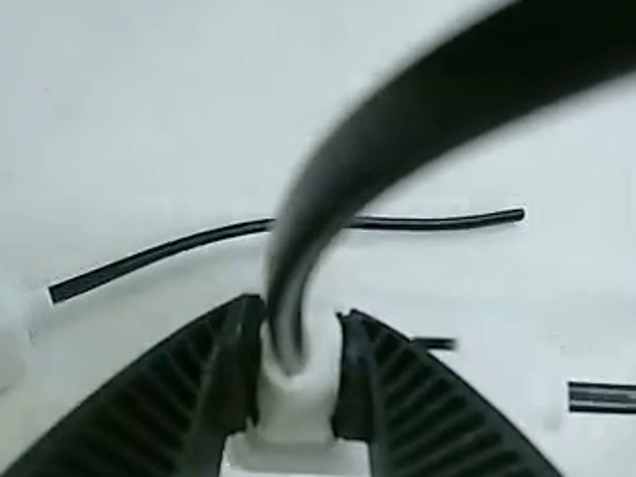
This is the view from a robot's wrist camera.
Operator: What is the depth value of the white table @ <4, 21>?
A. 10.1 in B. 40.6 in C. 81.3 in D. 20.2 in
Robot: A.
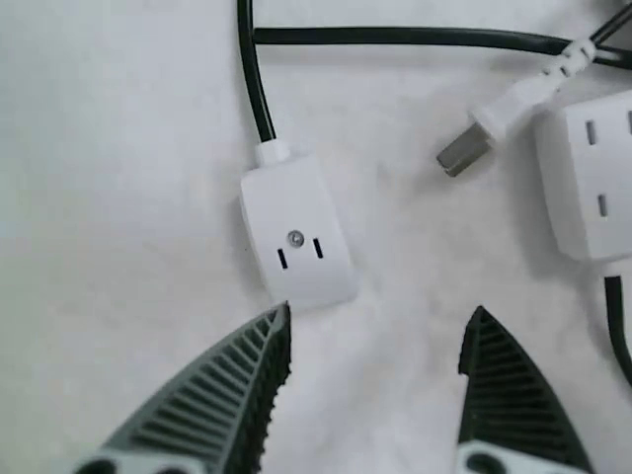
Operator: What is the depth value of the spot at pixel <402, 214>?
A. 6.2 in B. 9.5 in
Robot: A.
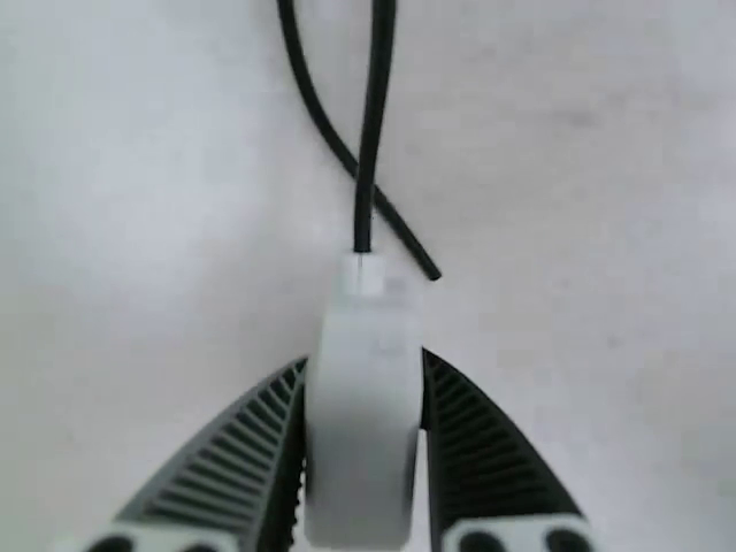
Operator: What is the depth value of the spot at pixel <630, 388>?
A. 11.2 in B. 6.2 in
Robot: B.
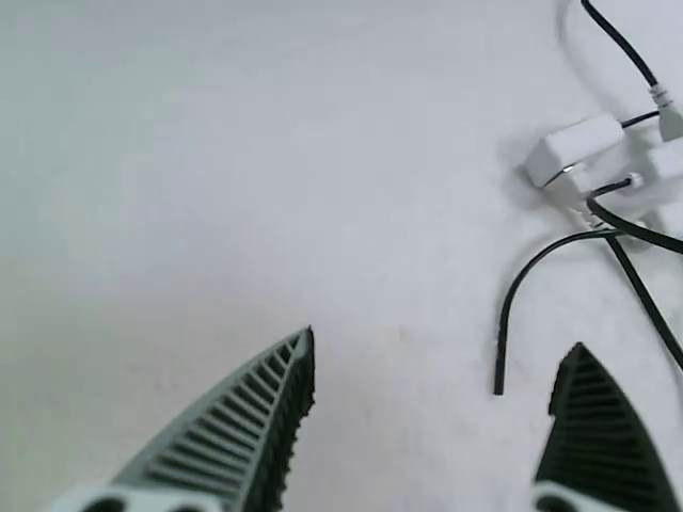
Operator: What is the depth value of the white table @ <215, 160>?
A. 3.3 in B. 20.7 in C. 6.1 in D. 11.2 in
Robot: D.
